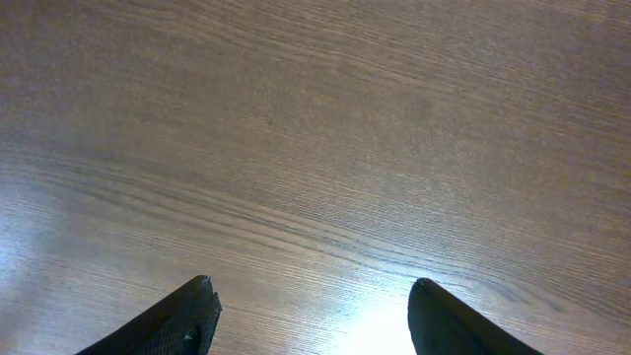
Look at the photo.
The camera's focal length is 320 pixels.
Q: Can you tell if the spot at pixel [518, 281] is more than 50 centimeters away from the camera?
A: no
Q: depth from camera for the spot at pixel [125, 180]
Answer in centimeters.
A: 29.2
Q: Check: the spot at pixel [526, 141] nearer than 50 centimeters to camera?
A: yes
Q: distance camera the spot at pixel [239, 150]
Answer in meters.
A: 0.293
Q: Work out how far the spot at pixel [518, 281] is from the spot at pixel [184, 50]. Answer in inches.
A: 15.2
